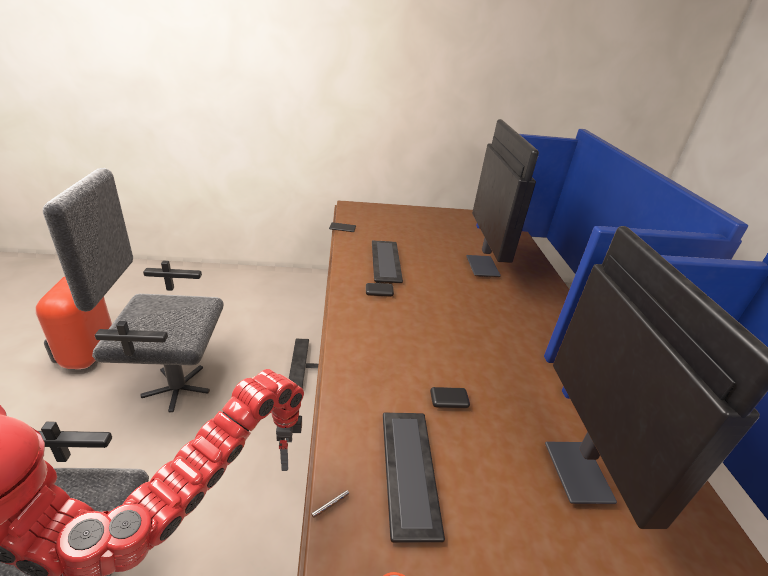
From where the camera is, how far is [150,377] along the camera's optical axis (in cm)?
260.5

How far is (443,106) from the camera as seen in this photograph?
312.5 cm

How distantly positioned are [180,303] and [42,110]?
1.846m

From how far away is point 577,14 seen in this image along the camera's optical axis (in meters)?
2.858

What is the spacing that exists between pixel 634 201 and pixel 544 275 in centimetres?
59.5

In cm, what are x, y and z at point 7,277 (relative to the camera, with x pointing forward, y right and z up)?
(328.0, -277.9, 7.7)

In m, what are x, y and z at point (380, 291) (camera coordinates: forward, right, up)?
(2.169, -0.017, -0.017)

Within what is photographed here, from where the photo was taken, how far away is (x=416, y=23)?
2839 millimetres

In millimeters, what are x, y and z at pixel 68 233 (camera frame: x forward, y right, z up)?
(1776, -1261, 218)

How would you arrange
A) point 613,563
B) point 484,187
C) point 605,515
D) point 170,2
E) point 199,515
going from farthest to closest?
1. point 170,2
2. point 484,187
3. point 199,515
4. point 605,515
5. point 613,563

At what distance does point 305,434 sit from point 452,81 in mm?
2459

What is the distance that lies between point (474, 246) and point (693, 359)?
6.003 ft

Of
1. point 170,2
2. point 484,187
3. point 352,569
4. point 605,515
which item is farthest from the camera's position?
point 170,2

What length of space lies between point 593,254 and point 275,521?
1735 mm

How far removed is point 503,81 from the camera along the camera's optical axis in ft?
10.026

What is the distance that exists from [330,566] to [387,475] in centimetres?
29.4

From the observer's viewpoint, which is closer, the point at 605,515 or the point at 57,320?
the point at 605,515

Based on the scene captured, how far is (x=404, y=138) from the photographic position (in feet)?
10.608

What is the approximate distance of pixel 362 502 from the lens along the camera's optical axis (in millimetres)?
1288

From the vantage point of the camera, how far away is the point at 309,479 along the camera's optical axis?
134.9 cm

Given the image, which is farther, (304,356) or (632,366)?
(304,356)

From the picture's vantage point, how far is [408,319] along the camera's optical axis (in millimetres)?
2049

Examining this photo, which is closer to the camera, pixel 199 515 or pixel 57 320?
pixel 199 515
